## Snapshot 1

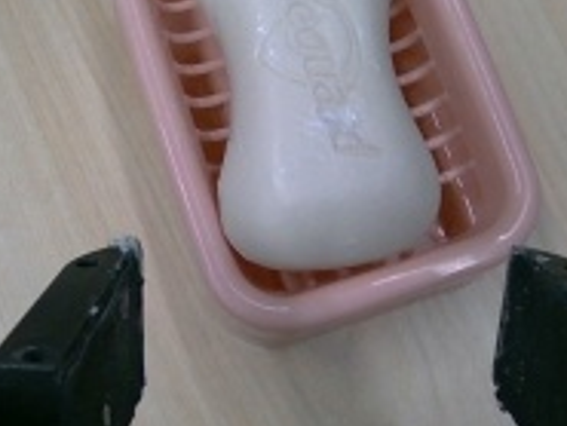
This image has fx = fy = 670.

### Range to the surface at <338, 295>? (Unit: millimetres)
155 millimetres

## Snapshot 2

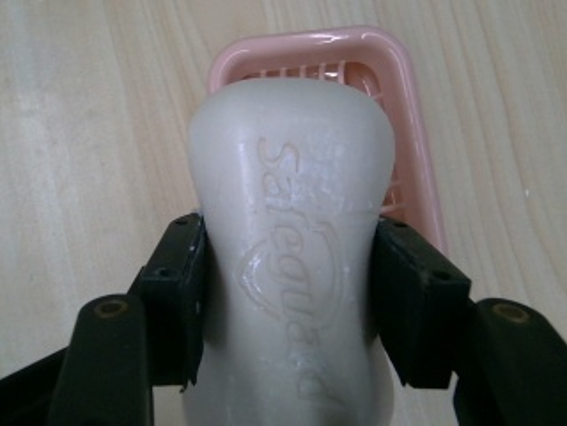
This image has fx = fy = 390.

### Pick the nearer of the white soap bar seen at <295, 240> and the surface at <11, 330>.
The white soap bar seen at <295, 240>

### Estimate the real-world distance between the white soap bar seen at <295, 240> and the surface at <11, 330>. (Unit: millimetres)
157 millimetres

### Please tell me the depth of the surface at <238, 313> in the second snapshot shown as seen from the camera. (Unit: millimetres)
72 millimetres

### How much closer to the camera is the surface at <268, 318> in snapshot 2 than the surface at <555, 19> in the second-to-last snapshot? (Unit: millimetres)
141 millimetres

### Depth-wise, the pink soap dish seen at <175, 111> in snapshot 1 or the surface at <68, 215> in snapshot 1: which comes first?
The pink soap dish seen at <175, 111> in snapshot 1

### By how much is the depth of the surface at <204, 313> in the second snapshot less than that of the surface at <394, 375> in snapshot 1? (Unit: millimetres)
104 millimetres

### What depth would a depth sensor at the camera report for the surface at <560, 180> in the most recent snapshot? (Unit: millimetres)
209 millimetres

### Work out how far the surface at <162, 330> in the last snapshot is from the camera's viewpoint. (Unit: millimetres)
66 millimetres

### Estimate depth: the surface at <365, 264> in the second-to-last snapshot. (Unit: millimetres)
160 millimetres

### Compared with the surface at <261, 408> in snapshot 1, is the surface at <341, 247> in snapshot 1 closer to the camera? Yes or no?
Yes

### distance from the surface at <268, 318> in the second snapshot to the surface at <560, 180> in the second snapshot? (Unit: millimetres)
203 millimetres

